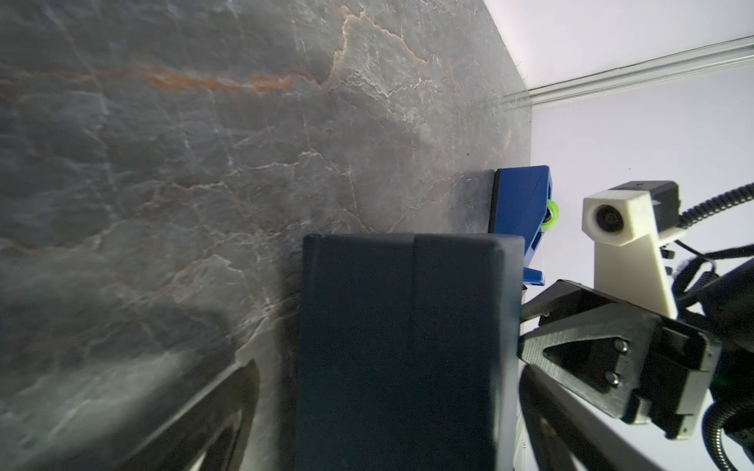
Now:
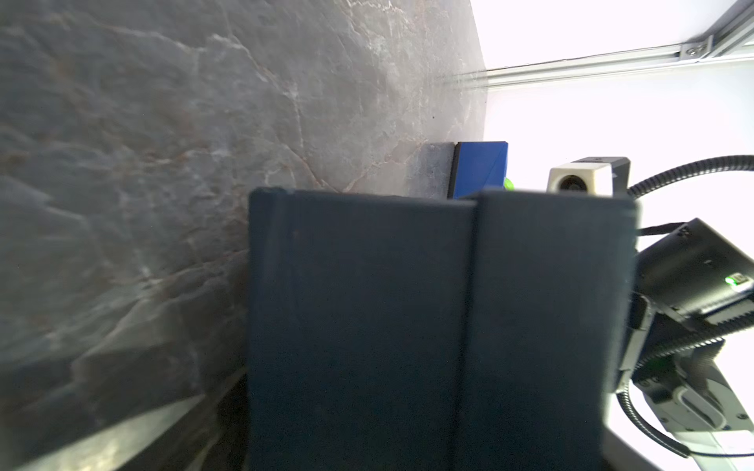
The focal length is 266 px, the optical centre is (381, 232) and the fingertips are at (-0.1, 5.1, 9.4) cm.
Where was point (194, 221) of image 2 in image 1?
[291, 267]
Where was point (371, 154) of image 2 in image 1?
[409, 200]
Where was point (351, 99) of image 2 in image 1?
[391, 163]
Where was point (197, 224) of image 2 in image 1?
[293, 269]
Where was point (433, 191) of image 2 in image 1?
[472, 219]
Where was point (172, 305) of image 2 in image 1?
[280, 321]
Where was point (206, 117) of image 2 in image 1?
[298, 202]
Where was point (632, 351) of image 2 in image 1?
[692, 393]
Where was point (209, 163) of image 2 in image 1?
[299, 230]
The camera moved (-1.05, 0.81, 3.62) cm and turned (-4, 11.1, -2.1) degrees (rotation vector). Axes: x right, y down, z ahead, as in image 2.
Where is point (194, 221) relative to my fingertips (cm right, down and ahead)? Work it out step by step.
Same point in image 1: (291, 267)
Lens distortion: small
Without the rotation = (291, 267) rotated by (4, -11.1, 2.1) degrees = (229, 246)
Parallax in x = 229 - 194 = 35 px
Pixels from centre = 229 - 381 = -152 px
Depth = (focal length * move right - pixels from centre * move ahead) / parallax = (266 * (-1.05) - (-152) * 3.62) / 35 = (-279.3 - (-550.24)) / 35 = 270.94 / 35 = 7.7 cm
Right of the camera = (x - centre x) * depth / focal length = (194 - 381) * 7.7 / 266 = -5.4 cm
Down from the camera = (y - centre y) * depth / focal length = (221 - 232) * 7.7 / 266 = -0.3 cm
From the fingertips = (right, down, depth) - fingertips = (-5.4, -0.3, 7.7) - (-0.1, 5.1, 9.4) = (-5.3, -5.4, -1.7) cm
Between the fingers? no
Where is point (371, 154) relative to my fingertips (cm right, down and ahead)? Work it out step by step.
Same point in image 1: (409, 200)
Lens distortion: small, but non-square pixels can throw off triangulation
Depth by eye ≈ 16.5 cm
Right of the camera ≈ -0.6 cm
Down from the camera ≈ -4.5 cm
From the fingertips = (right, down, depth) - fingertips = (-0.6, -4.5, 16.5) - (-0.1, 5.1, 9.4) = (-0.5, -9.6, 7.1) cm
Between the fingers? no
